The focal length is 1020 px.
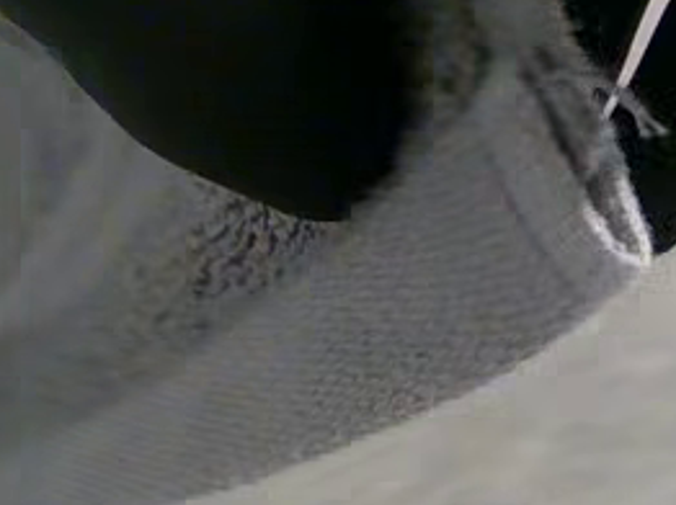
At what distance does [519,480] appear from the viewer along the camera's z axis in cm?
50.1

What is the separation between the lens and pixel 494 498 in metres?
0.499

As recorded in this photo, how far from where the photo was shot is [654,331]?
0.513 metres

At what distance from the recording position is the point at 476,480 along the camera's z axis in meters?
0.501

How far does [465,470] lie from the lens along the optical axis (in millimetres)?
502

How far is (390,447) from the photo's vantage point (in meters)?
0.506

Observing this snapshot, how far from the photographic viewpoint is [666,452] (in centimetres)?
50.1
